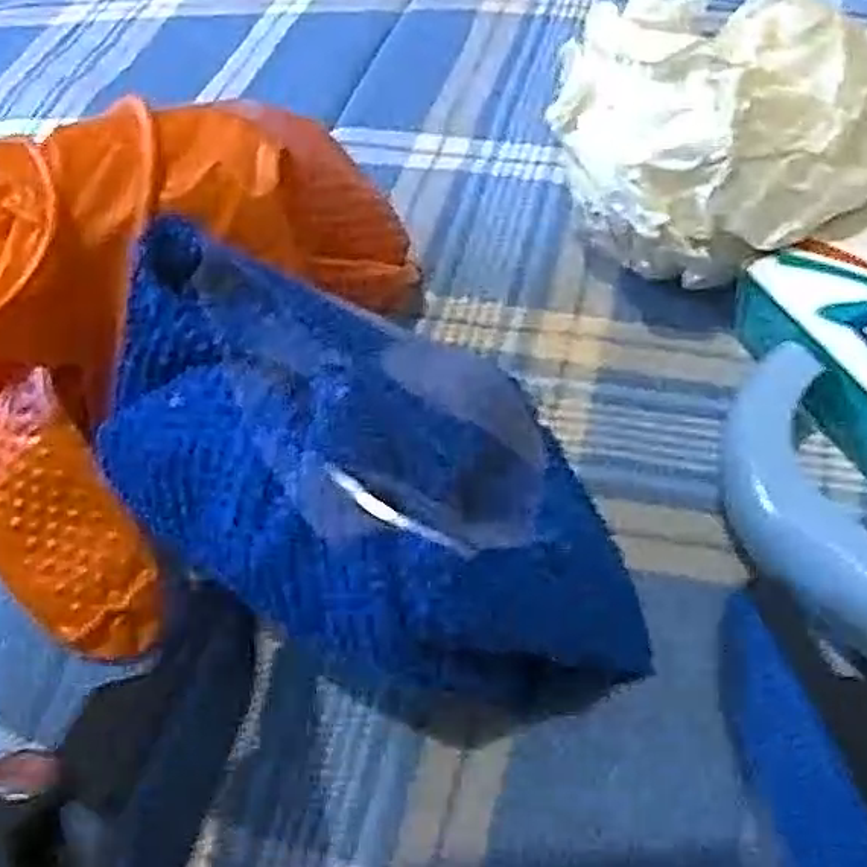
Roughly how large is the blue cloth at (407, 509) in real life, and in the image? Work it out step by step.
Actual size ≈ 7.7 cm
Edges: (117, 374), (642, 619)
Apparent size = √((642 − 117)² + (619 − 374)²) = 579 px
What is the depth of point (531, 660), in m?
0.13
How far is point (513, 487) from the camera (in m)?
0.11
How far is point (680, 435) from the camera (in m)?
0.15
